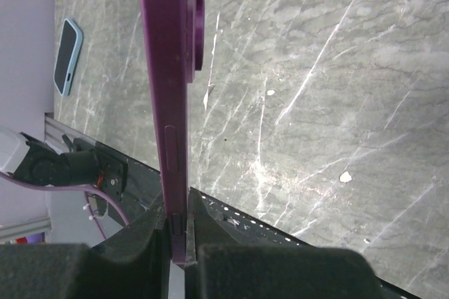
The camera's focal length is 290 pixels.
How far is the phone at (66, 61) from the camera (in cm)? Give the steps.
True size ~ 15.2 cm
Endpoints: (60, 93), (74, 22)
Size in the image = sqrt((74 - 60)**2 + (93 - 22)**2) = 72 px
Depth = focal length * true size / size in the image = 290 * 15.2 / 72 = 61.2 cm
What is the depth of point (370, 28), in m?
0.221
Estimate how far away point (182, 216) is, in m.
0.100
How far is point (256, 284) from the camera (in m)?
0.031
